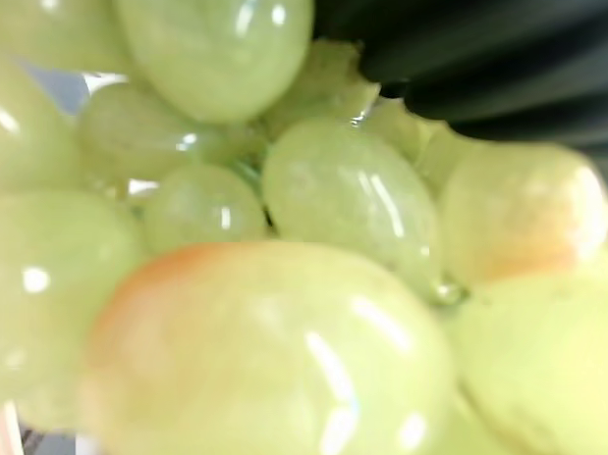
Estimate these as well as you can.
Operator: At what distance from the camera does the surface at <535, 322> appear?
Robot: About 5.6 centimeters.
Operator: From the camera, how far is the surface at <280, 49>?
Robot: It's 7.1 centimeters away.
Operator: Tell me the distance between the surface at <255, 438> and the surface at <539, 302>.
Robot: 5.7 centimeters
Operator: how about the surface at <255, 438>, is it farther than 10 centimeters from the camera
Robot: no
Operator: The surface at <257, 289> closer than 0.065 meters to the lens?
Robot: yes
